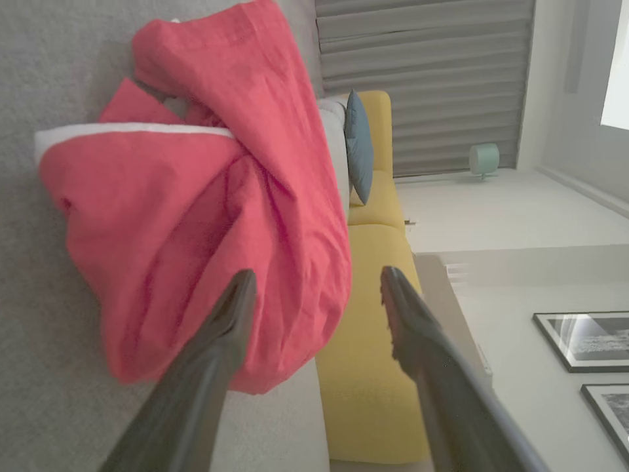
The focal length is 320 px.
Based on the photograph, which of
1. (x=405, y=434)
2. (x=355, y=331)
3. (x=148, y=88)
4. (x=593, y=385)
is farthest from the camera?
(x=593, y=385)

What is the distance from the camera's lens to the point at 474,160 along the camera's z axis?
316.3 centimetres

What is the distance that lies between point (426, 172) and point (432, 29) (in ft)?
4.682

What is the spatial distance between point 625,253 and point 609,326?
0.602 metres

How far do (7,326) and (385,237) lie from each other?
1573 mm

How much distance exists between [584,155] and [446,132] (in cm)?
129.2

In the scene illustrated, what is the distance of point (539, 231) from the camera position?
212.9 cm

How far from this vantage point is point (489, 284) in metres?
2.074

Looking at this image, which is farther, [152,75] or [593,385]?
[593,385]

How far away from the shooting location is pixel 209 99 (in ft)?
0.490

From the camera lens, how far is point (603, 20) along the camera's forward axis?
98.30 inches

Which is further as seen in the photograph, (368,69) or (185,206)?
(368,69)

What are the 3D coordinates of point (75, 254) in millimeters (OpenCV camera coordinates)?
(-84, 7, 111)

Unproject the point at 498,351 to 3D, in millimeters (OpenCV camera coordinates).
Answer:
(929, 585, 1571)

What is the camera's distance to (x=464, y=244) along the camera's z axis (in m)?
2.073

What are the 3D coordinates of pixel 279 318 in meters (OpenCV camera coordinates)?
(-0.016, 0.038, 0.144)

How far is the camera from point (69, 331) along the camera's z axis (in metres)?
0.128

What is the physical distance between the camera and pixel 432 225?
7.905 ft

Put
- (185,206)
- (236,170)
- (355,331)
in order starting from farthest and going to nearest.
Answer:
(355,331), (236,170), (185,206)

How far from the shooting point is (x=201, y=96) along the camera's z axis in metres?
0.151

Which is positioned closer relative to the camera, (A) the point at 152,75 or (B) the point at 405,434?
(A) the point at 152,75

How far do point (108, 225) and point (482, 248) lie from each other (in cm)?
221.8

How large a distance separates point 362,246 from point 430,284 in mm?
509
